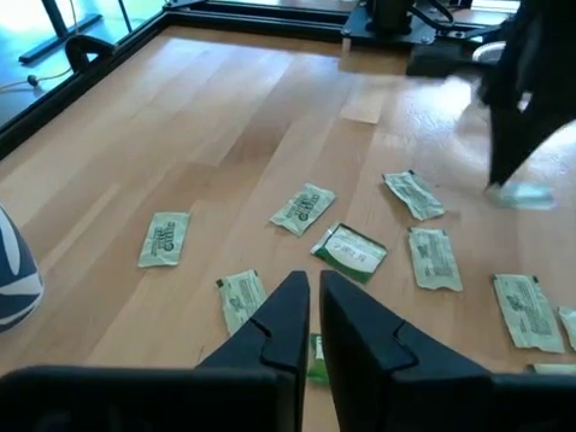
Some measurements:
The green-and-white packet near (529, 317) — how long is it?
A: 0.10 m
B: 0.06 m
B

